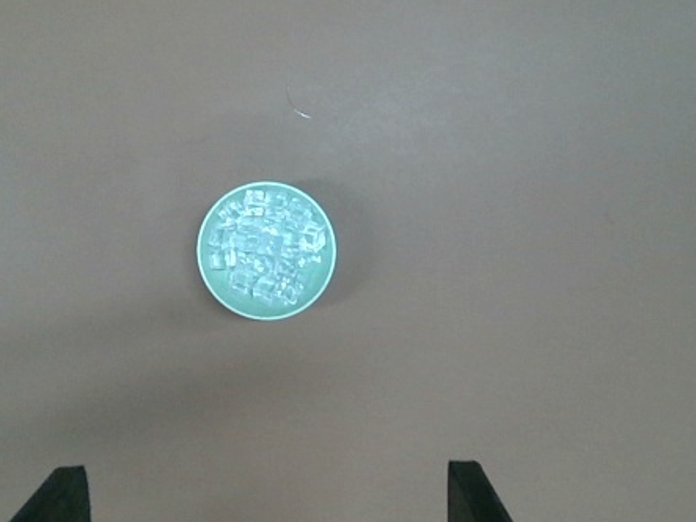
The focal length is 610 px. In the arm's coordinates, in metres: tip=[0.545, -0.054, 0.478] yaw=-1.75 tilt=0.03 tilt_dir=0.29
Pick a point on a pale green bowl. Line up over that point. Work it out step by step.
Pale green bowl: at (245, 305)
Spot straight below the gripper: (300, 273)
Gap right in the picture ≈ -0.054 m
Gap up in the picture ≈ -0.031 m
Picture right, in the arm's axes = (cos(yaw), sin(yaw)) = (cos(-1.75), sin(-1.75)) = (-0.178, -0.984)
Picture up, in the arm's axes = (-sin(yaw), cos(yaw)) = (0.984, -0.178)
Move = gap right × picture right + gap up × picture up = -0.054 × (-0.178, -0.984) + (-0.031) × (0.984, -0.178) = (-0.021, 0.059) m
New position = tip + move = (0.545, -0.054) + (-0.021, 0.059) = (0.524, 0.005) m
Distance to move = √((-0.021)² + 0.059²) = 0.063 m
Lined up already (within 0.02 m)? 0.063 ≥ 0.02, so no
